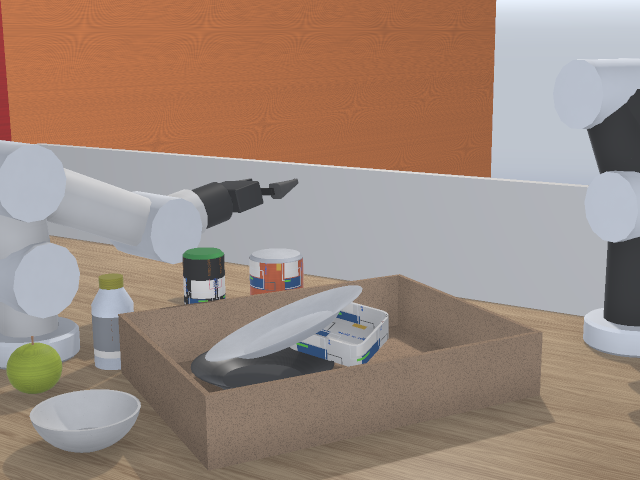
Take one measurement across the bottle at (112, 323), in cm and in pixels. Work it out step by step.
True span ~ 11.9 cm
Edge pixels: (112, 273), (112, 369)
Apparent span = 369 - 273 = 96 px
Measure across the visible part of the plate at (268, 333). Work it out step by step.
True span ~ 18.1 cm
Edge pixels: (209, 360), (359, 294)
Apparent span = sqrt((359 - 209)**2 + (360 - 294)**2) = 164 px
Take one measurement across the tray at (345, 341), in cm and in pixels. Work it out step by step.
True span ~ 9.9 cm
Edge pixels: (323, 358), (386, 312)
Apparent span = sqrt((386 - 323)**2 + (358 - 312)**2) = 78 px
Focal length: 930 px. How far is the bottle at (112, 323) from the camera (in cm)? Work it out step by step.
Depth = focal length * true span / apparent span = 930 * 11.9 / 96 = 115.3 cm
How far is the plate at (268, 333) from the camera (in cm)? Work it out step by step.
Depth = focal length * true span / apparent span = 930 * 18.1 / 164 = 102.6 cm
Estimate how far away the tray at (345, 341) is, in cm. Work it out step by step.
Depth = focal length * true span / apparent span = 930 * 9.9 / 78 = 118.0 cm
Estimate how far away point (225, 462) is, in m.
0.885
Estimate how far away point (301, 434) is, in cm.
91.9
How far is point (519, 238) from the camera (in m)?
1.478
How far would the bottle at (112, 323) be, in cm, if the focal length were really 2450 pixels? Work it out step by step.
Depth = focal length * true span / apparent span = 2450 * 11.9 / 96 = 303.7 cm
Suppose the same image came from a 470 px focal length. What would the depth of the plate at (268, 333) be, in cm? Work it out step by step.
Depth = focal length * true span / apparent span = 470 * 18.1 / 164 = 51.9 cm
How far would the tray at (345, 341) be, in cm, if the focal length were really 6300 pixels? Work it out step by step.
Depth = focal length * true span / apparent span = 6300 * 9.9 / 78 = 799.6 cm
